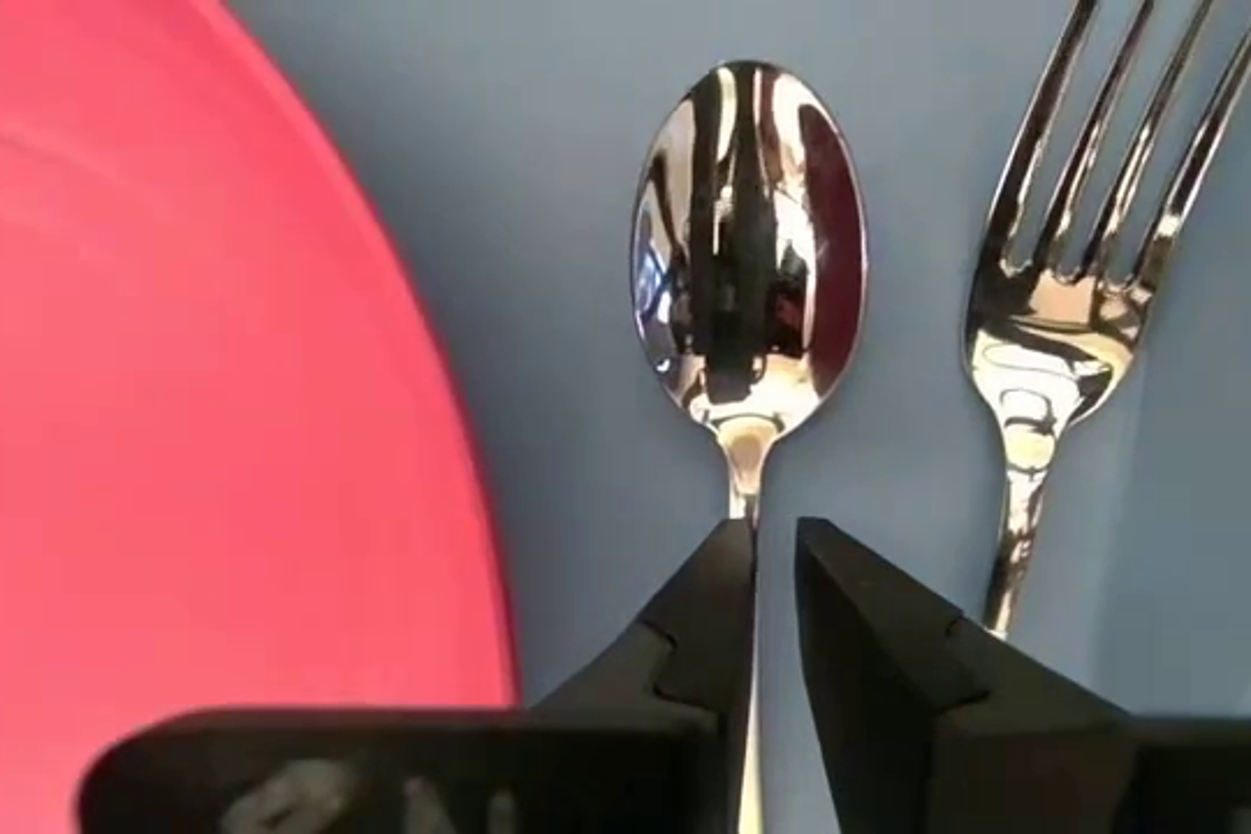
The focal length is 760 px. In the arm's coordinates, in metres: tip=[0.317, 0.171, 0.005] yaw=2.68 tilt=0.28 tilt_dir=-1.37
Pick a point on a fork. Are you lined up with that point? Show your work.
Fork: pixel (1052, 348)
Spot straight below the gripper: (784, 536)
Gap right in the picture ≈ 0.038 m
Gap up in the picture ≈ 0.029 m
Picture right, in the arm's axes = (cos(yaw), sin(yaw)) = (cos(2.68), sin(2.68)) = (-0.895, 0.445)
Picture up, in the arm's axes = (-sin(yaw), cos(yaw)) = (-0.445, -0.895)
Move = gap right × picture right + gap up × picture up = 0.038 × (-0.895, 0.445) + 0.029 × (-0.445, -0.895) = (-0.047, -0.009) m
New position = tip + move = (0.317, 0.171) + (-0.047, -0.009) = (0.270, 0.162) m
Length of the move = √((-0.047)² + (-0.009)²) = 0.048 m
Lined up (within 0.02 m)? 0.048 ≥ 0.02, so no
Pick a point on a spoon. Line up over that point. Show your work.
Spoon: pixel (742, 232)
Spot straight below the gripper: (784, 536)
Gap right in the picture ≈ -0.007 m
Gap up in the picture ≈ 0.045 m
Picture right, in the arm's axes = (cos(yaw), sin(yaw)) = (cos(2.68), sin(2.68)) = (-0.895, 0.445)
Picture up, in the arm's axes = (-sin(yaw), cos(yaw)) = (-0.445, -0.895)
Move = gap right × picture right + gap up × picture up = -0.007 × (-0.895, 0.445) + 0.045 × (-0.445, -0.895) = (-0.014, -0.043) m
New position = tip + move = (0.317, 0.171) + (-0.014, -0.043) = (0.303, 0.128) m
Length of the move = √((-0.014)² + (-0.043)²) = 0.045 m
Lined up before the move (within 0.02 m)? 0.045 ≥ 0.02, so no
